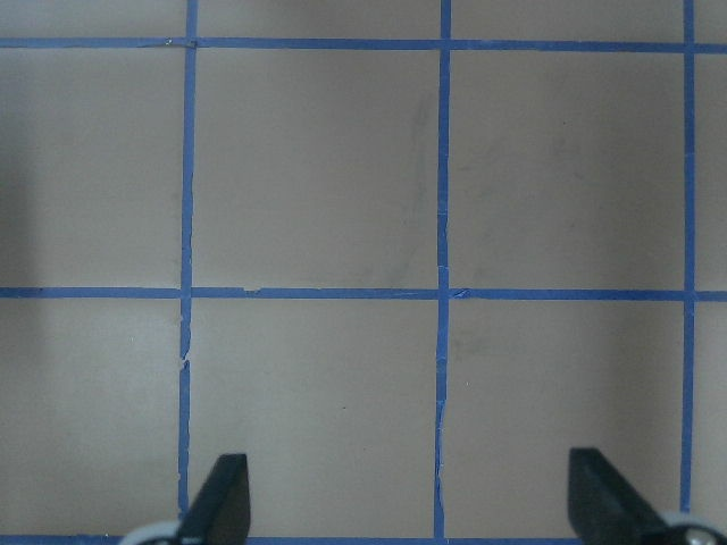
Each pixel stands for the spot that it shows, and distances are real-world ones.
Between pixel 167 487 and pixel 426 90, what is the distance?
0.449 m

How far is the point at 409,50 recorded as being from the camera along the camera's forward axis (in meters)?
0.503

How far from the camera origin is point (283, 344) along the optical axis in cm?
49.8

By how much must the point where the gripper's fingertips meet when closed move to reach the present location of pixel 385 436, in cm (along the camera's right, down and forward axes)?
(0.7, 9.6, 33.8)

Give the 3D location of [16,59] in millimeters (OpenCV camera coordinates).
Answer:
(-332, -205, 499)

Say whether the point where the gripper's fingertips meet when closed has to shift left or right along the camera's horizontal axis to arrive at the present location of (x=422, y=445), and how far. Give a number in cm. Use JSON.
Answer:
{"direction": "right", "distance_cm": 4.2}

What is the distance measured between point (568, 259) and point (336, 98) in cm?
26.9

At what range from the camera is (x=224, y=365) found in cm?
49.7

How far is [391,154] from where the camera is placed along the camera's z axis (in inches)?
19.76

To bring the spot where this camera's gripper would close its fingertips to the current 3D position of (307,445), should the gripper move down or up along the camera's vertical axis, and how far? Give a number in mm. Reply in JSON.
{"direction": "down", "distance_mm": 104}

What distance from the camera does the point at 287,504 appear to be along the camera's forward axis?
496 millimetres

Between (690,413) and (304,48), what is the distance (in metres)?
0.507

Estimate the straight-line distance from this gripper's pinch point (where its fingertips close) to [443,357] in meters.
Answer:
0.346

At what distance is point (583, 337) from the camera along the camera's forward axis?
19.76 inches

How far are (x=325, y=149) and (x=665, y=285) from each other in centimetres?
34.9

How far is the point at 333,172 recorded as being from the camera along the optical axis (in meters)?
0.501

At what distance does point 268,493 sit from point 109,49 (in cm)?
44.7

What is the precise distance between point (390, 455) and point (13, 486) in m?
0.356

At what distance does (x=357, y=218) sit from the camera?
1.643ft

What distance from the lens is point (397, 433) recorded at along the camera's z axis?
0.499m

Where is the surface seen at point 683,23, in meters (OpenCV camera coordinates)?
(0.307, -0.243, 0.506)

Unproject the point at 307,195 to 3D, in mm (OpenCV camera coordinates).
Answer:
(-55, -75, 500)
